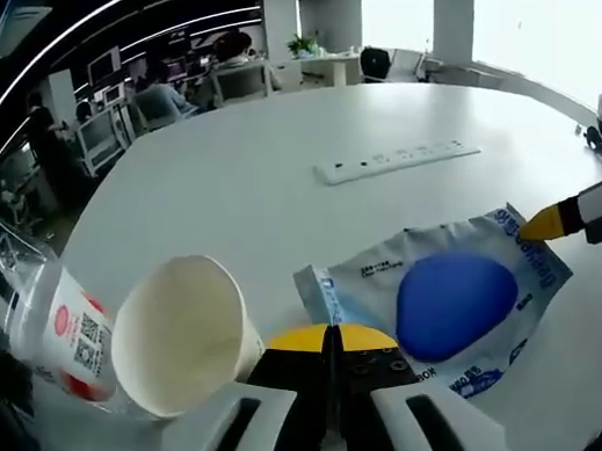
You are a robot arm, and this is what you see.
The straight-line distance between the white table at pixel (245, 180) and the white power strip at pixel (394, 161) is 205mm.
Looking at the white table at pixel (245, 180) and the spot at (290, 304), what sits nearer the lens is the spot at (290, 304).
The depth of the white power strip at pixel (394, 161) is 312mm.
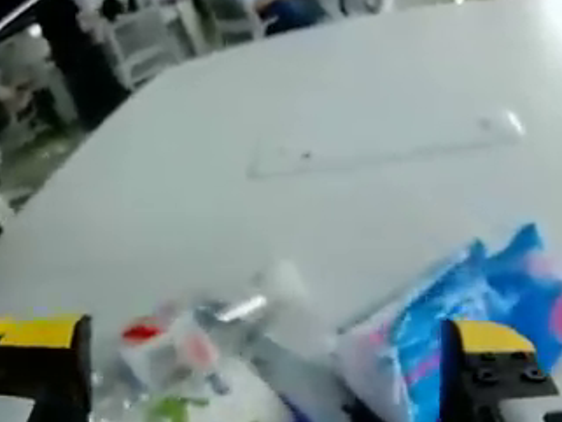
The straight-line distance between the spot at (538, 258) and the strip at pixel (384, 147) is 221mm.
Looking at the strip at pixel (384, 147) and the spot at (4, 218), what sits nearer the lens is the strip at pixel (384, 147).
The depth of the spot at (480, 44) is 495mm.
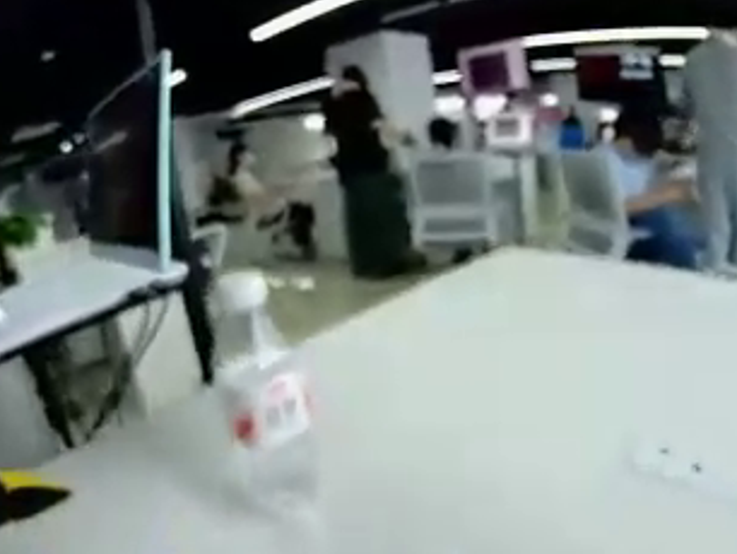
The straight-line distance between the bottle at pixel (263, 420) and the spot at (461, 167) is 2798mm.
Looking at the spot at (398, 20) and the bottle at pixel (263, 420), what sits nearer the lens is the bottle at pixel (263, 420).
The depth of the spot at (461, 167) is 2942mm.
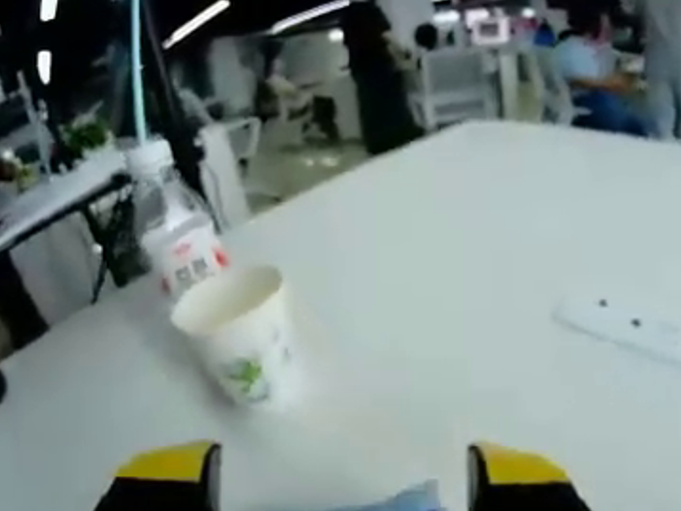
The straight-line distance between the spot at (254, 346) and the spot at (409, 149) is 624mm.
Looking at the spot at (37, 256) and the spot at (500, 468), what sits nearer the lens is the spot at (500, 468).
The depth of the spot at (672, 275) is 274mm.
